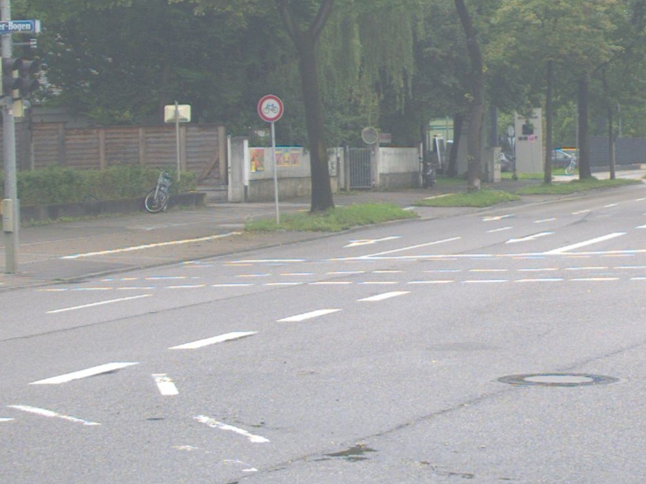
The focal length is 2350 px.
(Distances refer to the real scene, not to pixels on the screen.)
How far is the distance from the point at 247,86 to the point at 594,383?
56.4 m

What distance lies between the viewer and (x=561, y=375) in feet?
51.1

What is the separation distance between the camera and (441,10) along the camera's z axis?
7836cm

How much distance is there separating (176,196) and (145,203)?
1656mm

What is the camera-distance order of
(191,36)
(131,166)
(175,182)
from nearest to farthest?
1. (131,166)
2. (175,182)
3. (191,36)

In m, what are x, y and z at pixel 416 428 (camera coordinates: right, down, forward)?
(0.50, 1.01, 12.74)

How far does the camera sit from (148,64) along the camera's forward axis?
69.9m

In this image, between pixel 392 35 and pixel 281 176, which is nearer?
pixel 281 176

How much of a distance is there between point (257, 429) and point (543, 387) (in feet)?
7.67

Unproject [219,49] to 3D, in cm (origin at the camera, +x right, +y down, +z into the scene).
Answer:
(-312, -575, 7069)

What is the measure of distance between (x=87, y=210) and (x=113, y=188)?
3.02 m

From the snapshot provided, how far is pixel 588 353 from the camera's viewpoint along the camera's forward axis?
1714cm

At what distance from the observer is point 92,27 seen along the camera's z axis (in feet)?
234

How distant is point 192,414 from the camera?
14.1 m

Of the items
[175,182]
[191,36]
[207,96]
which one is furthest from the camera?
[207,96]

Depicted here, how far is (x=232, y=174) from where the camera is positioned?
70.0 metres

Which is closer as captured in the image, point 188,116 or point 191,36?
point 188,116

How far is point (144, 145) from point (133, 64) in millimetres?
2436

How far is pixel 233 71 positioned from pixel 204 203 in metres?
8.36

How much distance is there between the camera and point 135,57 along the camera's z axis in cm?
6993

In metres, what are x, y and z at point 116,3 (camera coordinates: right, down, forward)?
(-5.37, -6.16, 60.91)

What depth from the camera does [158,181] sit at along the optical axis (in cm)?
6076

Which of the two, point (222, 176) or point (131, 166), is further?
point (222, 176)
